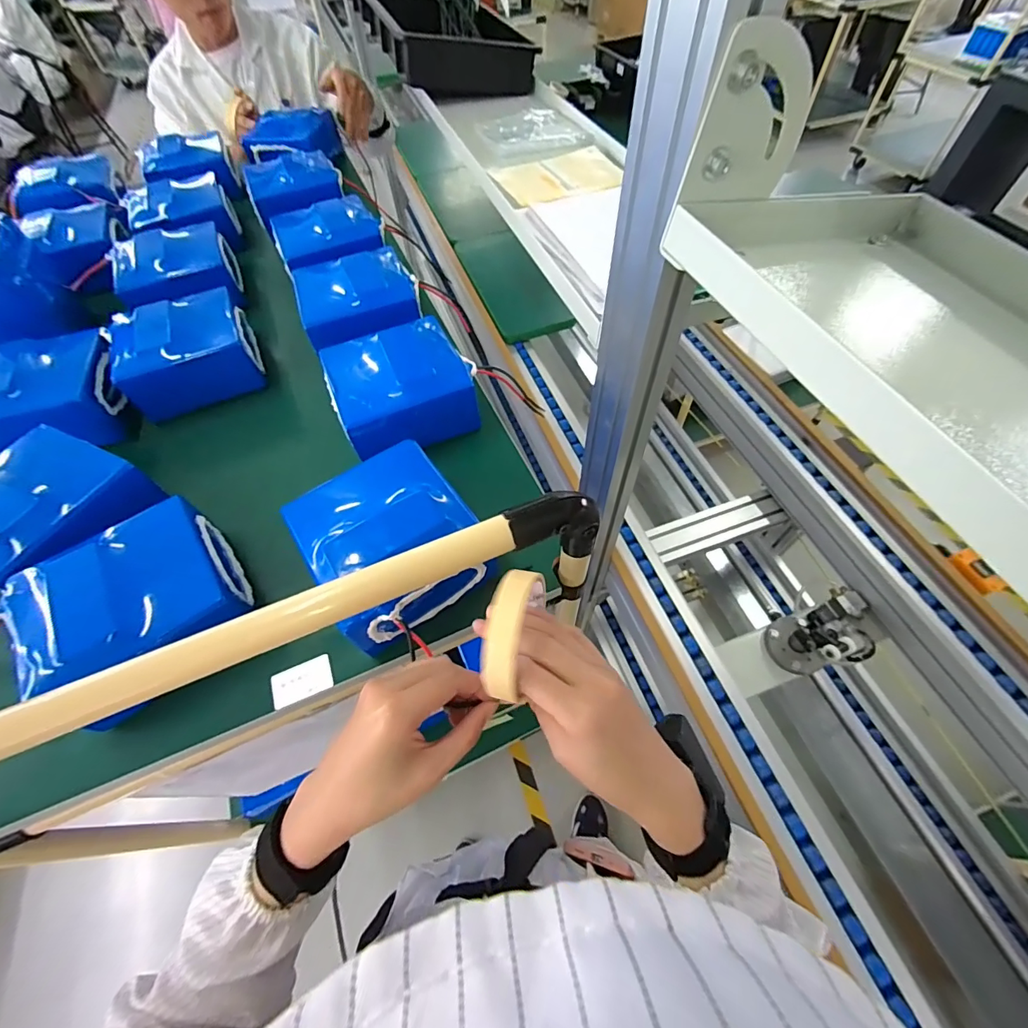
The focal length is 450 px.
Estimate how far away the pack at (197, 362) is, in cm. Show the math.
Edge pixels: (110, 379), (253, 332)
Actual span ≈ 19.4 cm
Apparent span = sqrt((253 - 110)^2 + (379 - 332)^2) = 151 px
Distance from the camera = focal length * actual span / apparent span = 450 * 19.4 / 151 = 57.8 cm
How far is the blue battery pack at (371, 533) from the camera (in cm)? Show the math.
Edge pixels: (350, 469), (432, 617)
Actual span ≈ 15.4 cm
Apparent span = sqrt((432 - 350)^2 + (617 - 469)^2) = 169 px
Distance from the camera = focal length * actual span / apparent span = 450 * 15.4 / 169 = 41.0 cm
